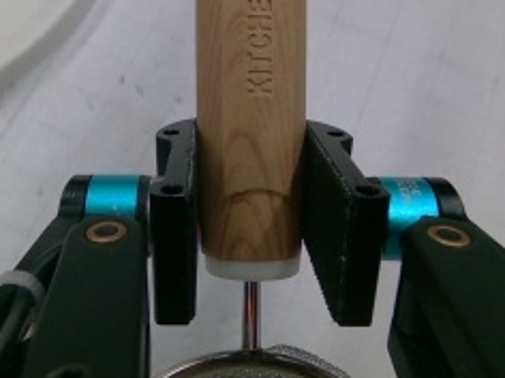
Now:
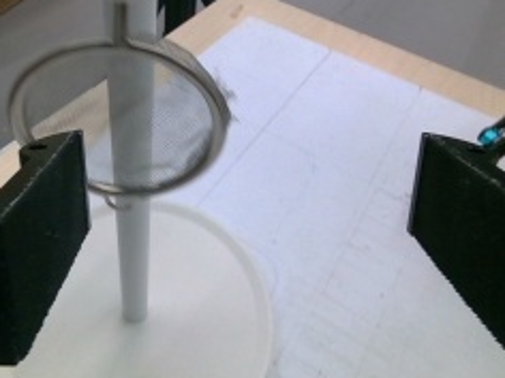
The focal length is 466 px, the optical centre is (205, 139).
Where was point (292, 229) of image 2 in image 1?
out of view
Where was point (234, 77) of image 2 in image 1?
out of view
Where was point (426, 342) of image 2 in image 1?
out of view
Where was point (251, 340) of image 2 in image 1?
out of view
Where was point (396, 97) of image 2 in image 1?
out of view
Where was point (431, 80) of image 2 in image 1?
out of view
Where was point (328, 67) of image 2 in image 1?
out of view
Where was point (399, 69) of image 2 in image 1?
out of view
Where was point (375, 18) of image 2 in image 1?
out of view
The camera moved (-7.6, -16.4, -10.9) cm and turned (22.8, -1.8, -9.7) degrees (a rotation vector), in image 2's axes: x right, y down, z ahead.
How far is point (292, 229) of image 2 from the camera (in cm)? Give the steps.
Match in image 1: out of view, so can't triangulate
Depth by eye ≈ 42.5 cm
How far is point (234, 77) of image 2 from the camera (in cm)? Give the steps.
Match in image 1: out of view, so can't triangulate
Depth by eye ≈ 57.0 cm
